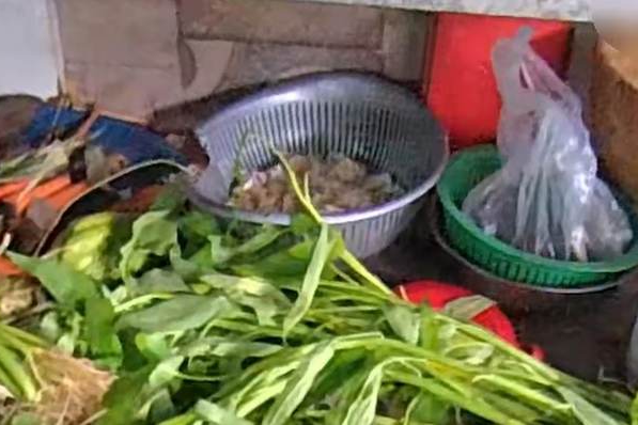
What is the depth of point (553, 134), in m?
0.679
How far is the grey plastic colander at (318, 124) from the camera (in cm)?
88.8
